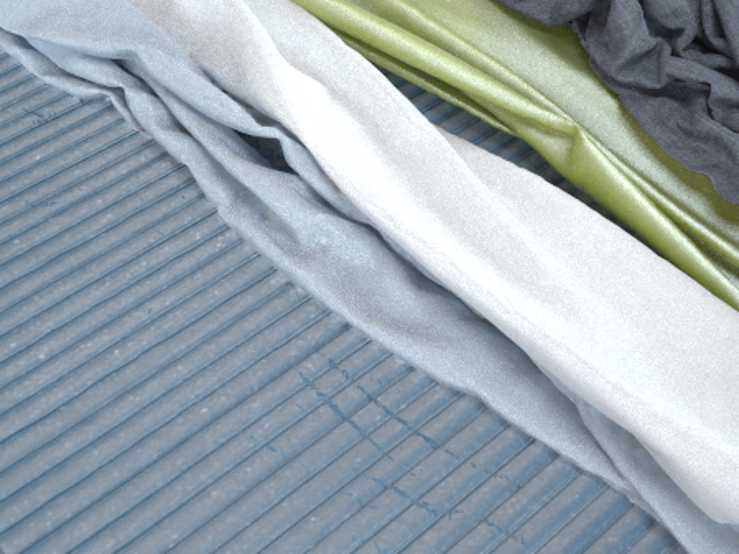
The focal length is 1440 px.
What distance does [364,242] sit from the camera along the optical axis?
1.53 metres

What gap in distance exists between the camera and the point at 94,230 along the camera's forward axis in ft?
5.12

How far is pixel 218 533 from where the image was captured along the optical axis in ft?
4.36

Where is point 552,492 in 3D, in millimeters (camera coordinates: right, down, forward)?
(167, 192, 1388)

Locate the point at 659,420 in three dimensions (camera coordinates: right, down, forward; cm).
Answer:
(25, 12, 132)

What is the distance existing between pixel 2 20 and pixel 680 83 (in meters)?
0.81

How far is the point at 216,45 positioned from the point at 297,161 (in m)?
0.24

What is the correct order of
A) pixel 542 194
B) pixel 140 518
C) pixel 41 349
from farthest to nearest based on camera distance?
pixel 542 194
pixel 41 349
pixel 140 518

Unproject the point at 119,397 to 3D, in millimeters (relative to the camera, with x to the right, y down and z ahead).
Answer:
(-240, 112, 1422)

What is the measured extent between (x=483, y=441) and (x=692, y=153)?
406mm

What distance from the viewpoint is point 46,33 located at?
169 centimetres

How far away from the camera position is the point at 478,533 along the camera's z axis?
1351 millimetres

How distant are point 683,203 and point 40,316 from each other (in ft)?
2.26

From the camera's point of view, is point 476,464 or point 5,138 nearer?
point 476,464

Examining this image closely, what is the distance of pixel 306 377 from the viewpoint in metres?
1.45

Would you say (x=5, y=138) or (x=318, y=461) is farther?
(x=5, y=138)

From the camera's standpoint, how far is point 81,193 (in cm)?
160

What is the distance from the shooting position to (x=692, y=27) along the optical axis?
64.9 inches

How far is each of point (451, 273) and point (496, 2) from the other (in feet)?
1.56

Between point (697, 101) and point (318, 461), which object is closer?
point (318, 461)

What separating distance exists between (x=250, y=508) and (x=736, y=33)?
0.75 meters

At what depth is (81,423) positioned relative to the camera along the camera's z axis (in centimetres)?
140

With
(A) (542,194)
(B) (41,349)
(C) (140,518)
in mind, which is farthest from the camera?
(A) (542,194)
